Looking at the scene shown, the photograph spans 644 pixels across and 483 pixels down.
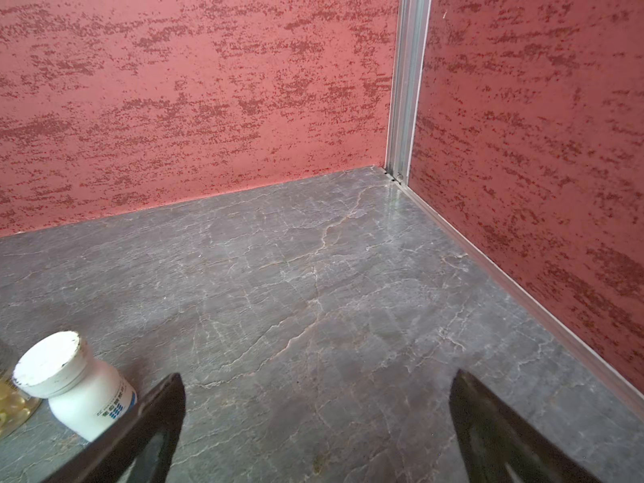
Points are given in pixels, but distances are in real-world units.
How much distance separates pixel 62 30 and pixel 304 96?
0.298m

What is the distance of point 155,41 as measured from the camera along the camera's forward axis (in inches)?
12.92

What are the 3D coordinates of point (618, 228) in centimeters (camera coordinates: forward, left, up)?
(22.6, -23.8, 1.0)

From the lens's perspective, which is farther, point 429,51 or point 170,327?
point 429,51

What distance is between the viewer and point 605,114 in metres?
0.218

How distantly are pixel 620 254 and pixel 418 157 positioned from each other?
0.294 meters

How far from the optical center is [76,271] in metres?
0.314

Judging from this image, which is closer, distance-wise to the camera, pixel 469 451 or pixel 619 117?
pixel 469 451

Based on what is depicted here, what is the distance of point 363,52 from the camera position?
1.323 ft

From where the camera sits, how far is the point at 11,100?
321 mm

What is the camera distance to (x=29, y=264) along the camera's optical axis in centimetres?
32.8

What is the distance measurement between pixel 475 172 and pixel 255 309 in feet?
1.032

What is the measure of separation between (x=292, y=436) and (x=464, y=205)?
0.346 m

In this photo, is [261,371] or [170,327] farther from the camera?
[170,327]

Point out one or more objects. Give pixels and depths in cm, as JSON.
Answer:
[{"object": "small white bottle", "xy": [77, 393], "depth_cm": 15.8}]

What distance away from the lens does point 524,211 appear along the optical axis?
0.303 meters

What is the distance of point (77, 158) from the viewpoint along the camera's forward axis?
1.233 ft

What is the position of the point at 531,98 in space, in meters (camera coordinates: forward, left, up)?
(0.269, -0.204, 0.132)
